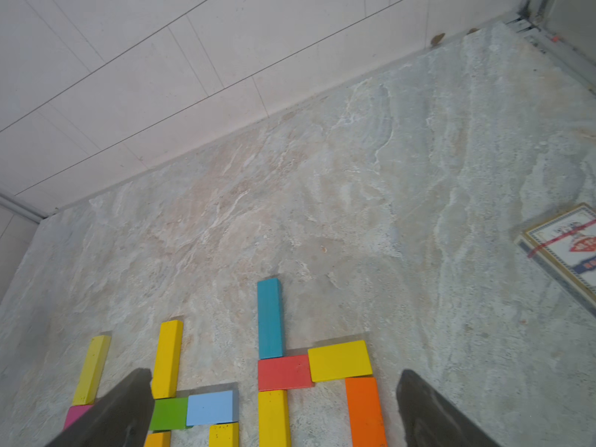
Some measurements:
As far as I can tell, the spot at (282, 396) is 10.2 inches from the camera.
In the comparison between the spot at (27, 347) and the spot at (497, 248), the closer to the camera is the spot at (497, 248).
From the lens, the spot at (402, 117) is about 16.5 inches away.
Measured from the camera, the farther of the spot at (259, 413) and the spot at (437, 30) is the spot at (437, 30).
Between the spot at (402, 117) and the spot at (259, 413), the distance is 16.9 inches.
